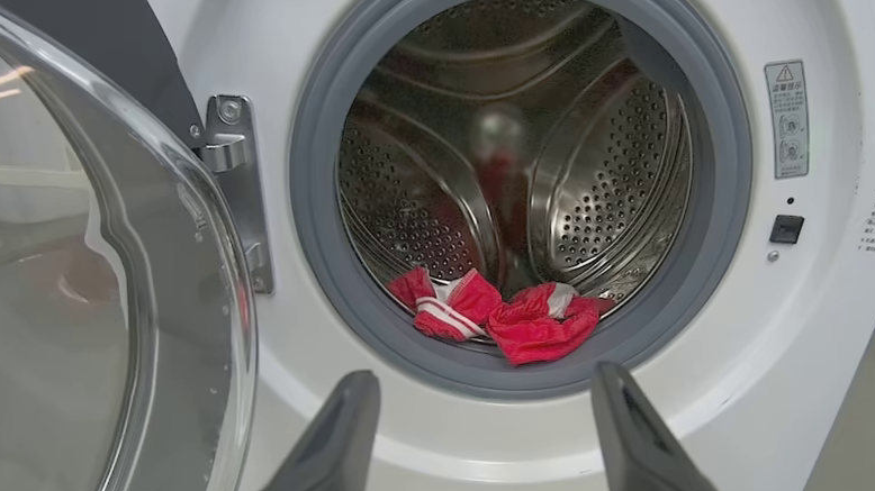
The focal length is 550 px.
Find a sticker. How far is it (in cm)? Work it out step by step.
Position in the image: (784, 73)
Edge pixels: (783, 62), (795, 176)
Span in the image = sqrt((795 - 783)**2 + (176 - 62)**2) = 115 px
Physical span ~ 8.0 cm
Depth = focal length * physical span / span in the image = 550 * 8.0 / 115 = 38.3 cm
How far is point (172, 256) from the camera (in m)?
0.239
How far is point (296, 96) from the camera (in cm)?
34.8
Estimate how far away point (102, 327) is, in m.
0.255
